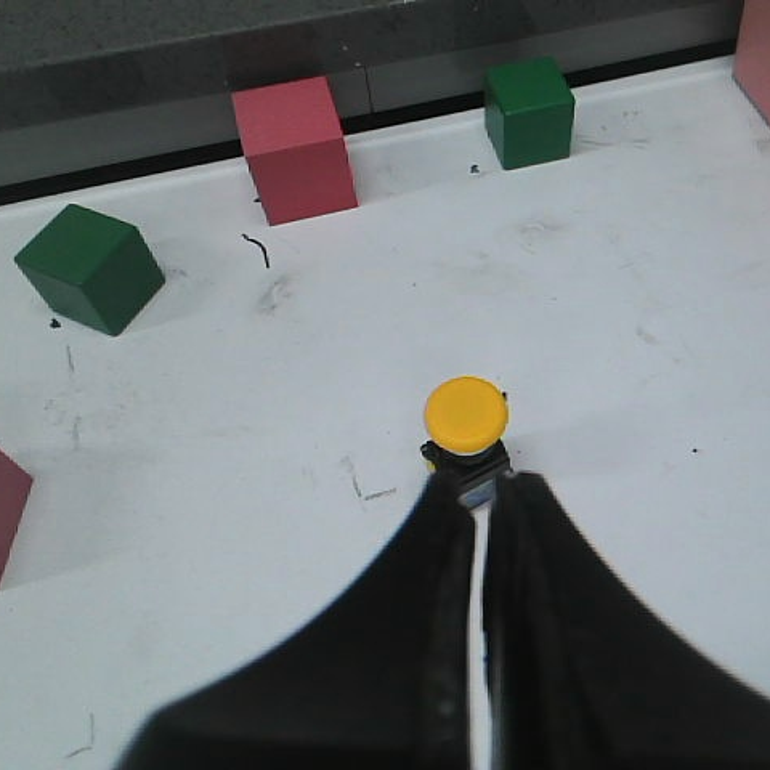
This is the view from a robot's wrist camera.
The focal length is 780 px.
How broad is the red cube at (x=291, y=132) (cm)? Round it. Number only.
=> 6
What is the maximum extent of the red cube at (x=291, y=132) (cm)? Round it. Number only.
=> 8
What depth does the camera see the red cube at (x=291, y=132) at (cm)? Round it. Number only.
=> 47
